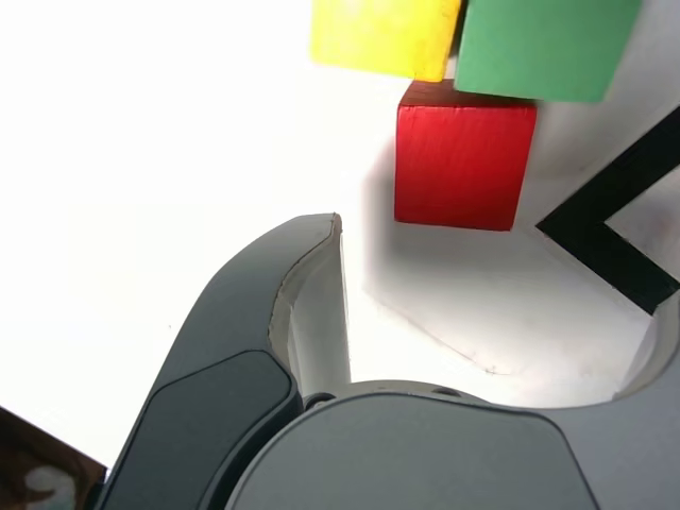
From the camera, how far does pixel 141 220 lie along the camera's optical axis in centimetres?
23.1

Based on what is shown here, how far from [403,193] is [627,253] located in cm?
10.6

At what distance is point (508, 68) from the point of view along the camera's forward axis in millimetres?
110

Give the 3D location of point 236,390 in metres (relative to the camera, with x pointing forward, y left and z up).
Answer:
(0.068, 0.017, -0.022)

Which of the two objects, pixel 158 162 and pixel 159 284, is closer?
pixel 158 162

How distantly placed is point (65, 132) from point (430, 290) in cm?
20.3

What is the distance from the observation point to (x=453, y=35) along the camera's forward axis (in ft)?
0.37

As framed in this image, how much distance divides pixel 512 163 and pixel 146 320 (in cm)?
24.9

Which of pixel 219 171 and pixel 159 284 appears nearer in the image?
pixel 219 171

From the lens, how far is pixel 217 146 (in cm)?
19.3

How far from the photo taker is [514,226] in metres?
0.18

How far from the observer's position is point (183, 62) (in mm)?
175

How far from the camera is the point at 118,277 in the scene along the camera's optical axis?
0.26 m

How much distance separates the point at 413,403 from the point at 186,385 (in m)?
0.04

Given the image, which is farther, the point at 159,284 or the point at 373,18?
the point at 159,284

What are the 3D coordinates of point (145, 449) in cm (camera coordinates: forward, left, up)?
(6.2, 2.9, -2.9)

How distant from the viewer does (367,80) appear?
0.16m

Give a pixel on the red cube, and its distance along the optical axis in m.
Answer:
(464, 162), 0.129 m

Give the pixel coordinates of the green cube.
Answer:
[541,46]
